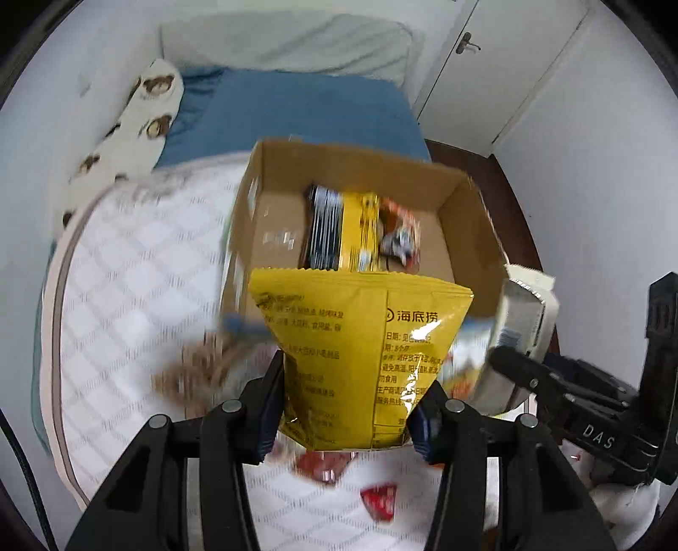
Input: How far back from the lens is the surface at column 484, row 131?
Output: 168.0 cm.
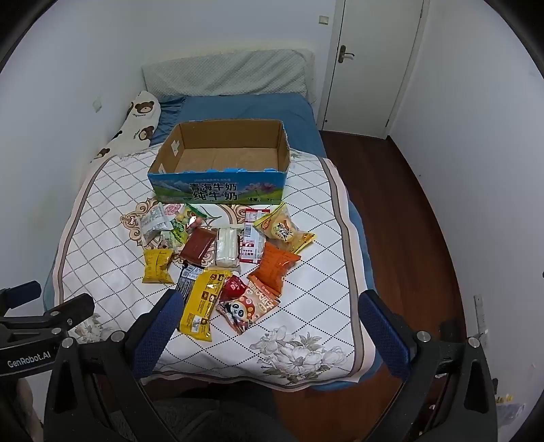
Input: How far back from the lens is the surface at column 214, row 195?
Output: 51.7 cm.
